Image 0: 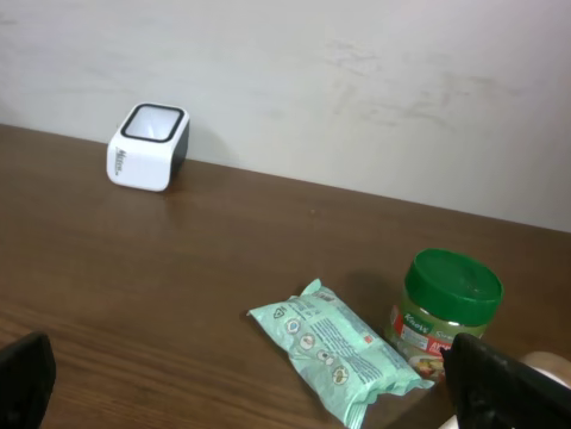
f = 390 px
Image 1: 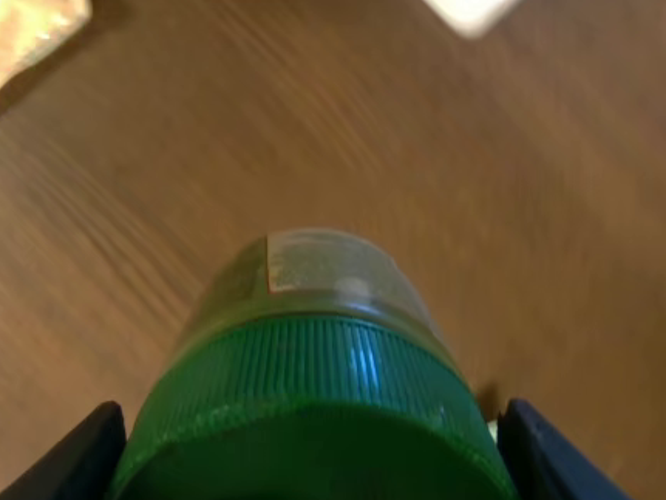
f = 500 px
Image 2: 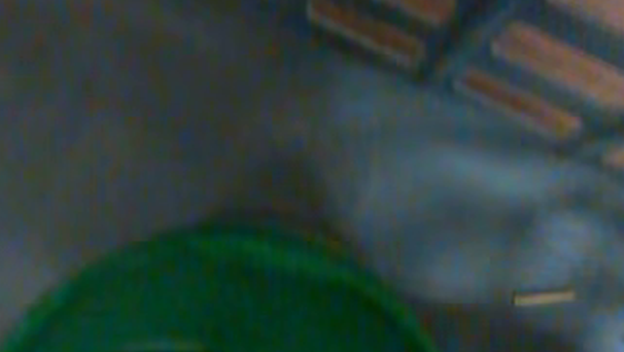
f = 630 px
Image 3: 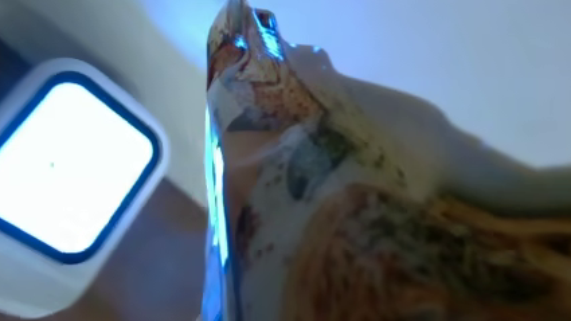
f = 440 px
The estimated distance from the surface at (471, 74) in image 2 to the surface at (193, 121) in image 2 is 3in.
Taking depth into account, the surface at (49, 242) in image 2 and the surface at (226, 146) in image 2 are 2in apart.
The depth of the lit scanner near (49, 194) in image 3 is 9in.
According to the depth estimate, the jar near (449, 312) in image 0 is 11in from the camera.
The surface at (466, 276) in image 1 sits 14in from the camera.
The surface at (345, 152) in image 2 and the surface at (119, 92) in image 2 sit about 2in from each other.
